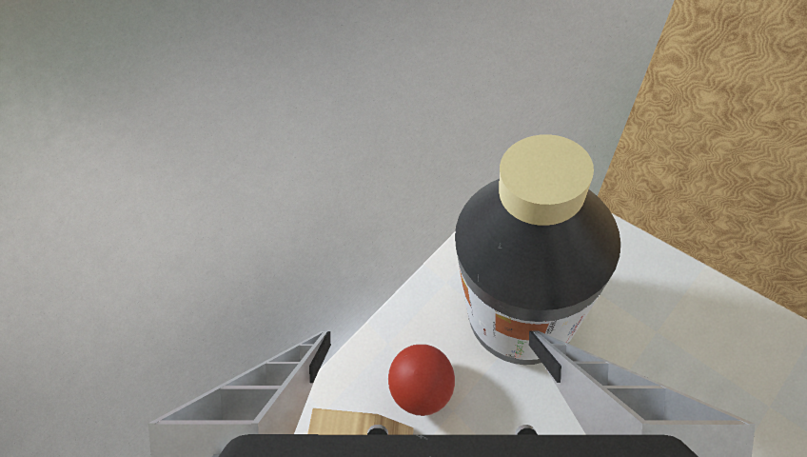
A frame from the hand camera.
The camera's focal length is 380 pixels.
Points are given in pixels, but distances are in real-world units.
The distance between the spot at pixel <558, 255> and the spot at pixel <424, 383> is 11.1 centimetres.
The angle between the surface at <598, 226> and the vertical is 35°.
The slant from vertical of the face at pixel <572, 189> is 90°.
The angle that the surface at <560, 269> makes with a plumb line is 35°.
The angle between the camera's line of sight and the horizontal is 57°.
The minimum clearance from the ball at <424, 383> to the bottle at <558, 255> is 2.4 centimetres.
